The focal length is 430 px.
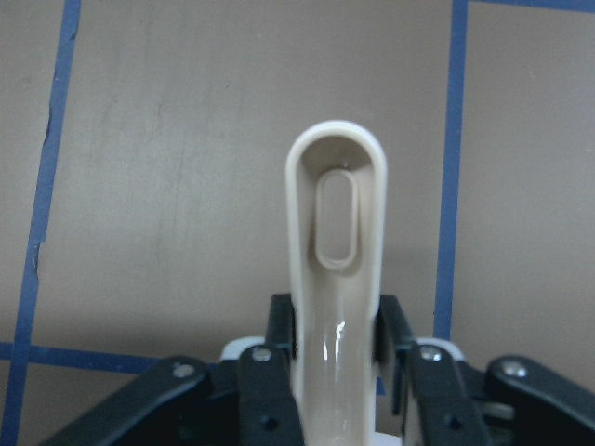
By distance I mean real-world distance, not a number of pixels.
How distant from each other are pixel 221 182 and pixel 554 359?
0.221 metres

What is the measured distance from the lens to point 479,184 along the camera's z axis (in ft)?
0.860

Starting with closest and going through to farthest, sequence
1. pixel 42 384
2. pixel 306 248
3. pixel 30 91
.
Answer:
1. pixel 306 248
2. pixel 42 384
3. pixel 30 91

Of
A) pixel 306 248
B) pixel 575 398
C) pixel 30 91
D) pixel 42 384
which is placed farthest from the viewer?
pixel 30 91

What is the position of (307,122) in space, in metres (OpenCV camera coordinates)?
(0.004, -0.062, 0.268)

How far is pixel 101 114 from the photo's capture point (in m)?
0.269

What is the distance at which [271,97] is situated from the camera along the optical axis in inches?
10.65

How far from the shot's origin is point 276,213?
259mm

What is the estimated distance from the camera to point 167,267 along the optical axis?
0.254m

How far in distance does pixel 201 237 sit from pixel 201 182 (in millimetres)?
34

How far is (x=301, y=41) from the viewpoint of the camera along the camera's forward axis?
0.905 feet

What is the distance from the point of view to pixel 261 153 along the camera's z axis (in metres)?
0.265

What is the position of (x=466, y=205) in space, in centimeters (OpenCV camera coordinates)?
(10.0, -1.0, 26.1)

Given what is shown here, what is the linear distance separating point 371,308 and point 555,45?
23.9cm

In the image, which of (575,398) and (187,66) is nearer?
(575,398)

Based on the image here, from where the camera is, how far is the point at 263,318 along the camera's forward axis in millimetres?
251

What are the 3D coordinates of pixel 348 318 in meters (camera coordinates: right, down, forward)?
(0.018, 0.036, 0.163)

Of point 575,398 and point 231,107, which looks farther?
point 231,107

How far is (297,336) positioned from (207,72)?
198 mm

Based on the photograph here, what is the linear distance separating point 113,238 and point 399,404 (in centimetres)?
20.0

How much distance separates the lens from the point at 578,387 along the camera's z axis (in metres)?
0.096

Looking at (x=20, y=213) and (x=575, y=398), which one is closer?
(x=575, y=398)

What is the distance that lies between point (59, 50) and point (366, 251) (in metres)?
0.248
